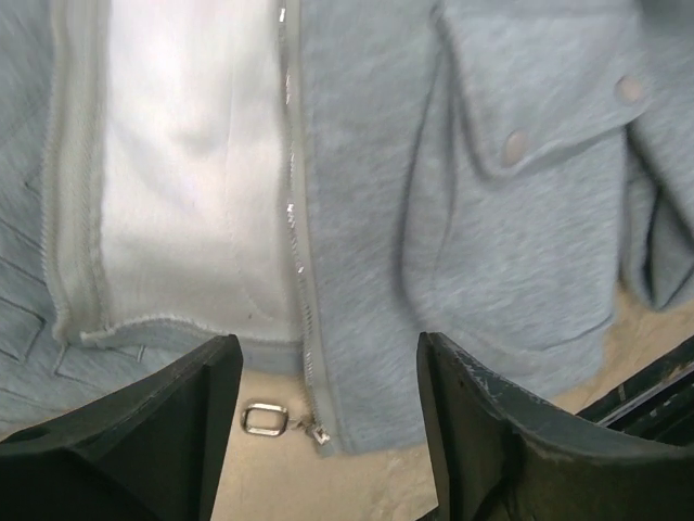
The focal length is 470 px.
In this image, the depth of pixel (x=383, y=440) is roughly 25.1 cm.
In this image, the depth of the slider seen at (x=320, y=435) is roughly 25.0 cm.
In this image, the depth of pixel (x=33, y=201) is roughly 18.3 cm.
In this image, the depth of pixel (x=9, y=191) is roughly 17.9 cm.
